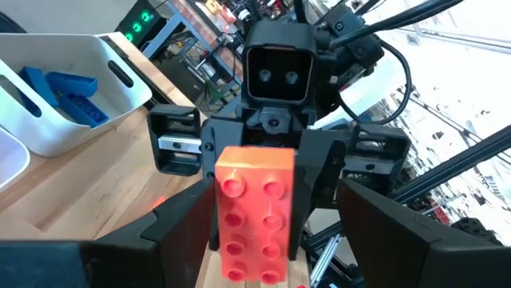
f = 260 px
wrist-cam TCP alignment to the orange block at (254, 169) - Left by 11 mm, up by 8 mm.
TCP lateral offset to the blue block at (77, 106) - Left by 280 mm.
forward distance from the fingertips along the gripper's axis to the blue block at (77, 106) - 282 mm.
